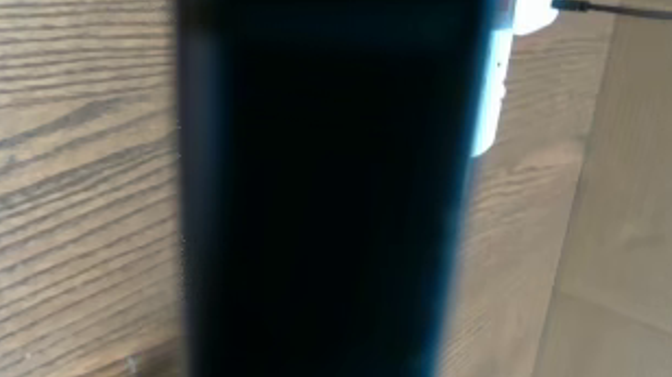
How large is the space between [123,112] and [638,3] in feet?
2.481

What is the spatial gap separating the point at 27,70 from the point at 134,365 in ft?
0.536

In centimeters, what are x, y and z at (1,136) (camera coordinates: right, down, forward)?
(-12.4, -1.9, 24.8)

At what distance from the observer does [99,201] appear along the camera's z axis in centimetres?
29.7

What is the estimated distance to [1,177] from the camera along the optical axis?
253 millimetres

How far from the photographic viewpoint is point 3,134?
0.813 feet

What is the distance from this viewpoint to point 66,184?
0.279 meters

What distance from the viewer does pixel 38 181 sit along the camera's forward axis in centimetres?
26.7

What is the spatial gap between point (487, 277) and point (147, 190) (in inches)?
20.18

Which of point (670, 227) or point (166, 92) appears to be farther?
point (670, 227)

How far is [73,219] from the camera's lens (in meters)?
0.287

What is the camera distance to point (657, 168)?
2.977 ft

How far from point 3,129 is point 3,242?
0.046 m

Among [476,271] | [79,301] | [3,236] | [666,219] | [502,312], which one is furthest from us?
[666,219]

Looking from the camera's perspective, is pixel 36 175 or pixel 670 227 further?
pixel 670 227

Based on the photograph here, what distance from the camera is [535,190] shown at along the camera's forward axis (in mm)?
813

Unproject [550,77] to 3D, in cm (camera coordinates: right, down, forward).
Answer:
(21.5, -11.4, 74.5)

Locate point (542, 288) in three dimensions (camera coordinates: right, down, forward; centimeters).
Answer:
(26.0, 12.7, 96.3)

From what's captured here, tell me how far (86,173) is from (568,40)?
60.0 centimetres

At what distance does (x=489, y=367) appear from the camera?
2.835ft

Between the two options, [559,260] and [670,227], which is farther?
[559,260]

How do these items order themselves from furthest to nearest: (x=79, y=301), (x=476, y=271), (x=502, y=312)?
(x=502, y=312), (x=476, y=271), (x=79, y=301)

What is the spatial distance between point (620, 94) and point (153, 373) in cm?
73.1
